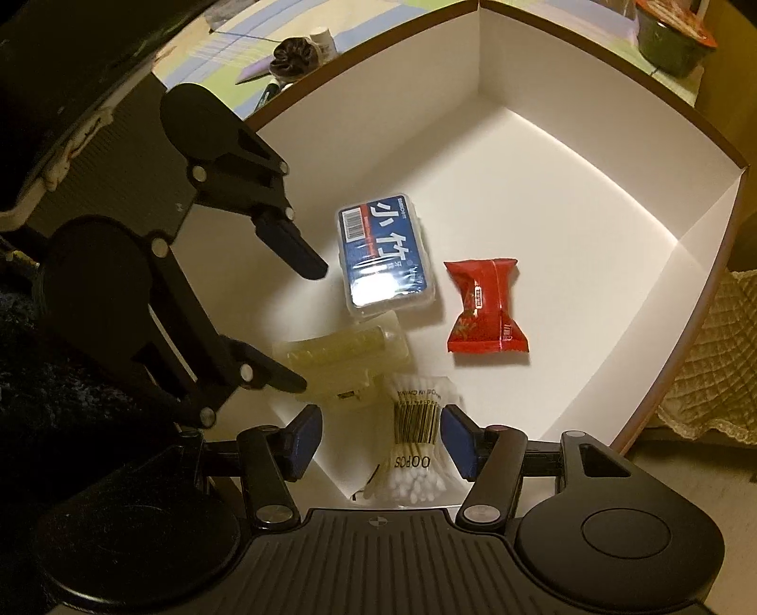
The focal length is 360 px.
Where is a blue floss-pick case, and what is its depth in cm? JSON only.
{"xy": [384, 251], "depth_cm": 22.6}
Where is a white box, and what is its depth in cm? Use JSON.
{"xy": [544, 156], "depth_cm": 26.0}
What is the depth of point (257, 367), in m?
0.150
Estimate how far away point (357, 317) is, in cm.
22.8
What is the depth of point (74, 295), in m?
0.077
